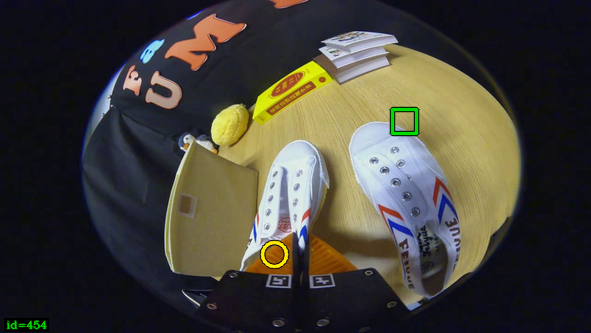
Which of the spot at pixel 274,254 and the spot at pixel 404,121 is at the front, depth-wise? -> the spot at pixel 274,254
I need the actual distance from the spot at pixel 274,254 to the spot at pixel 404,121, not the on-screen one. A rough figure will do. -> 10 in
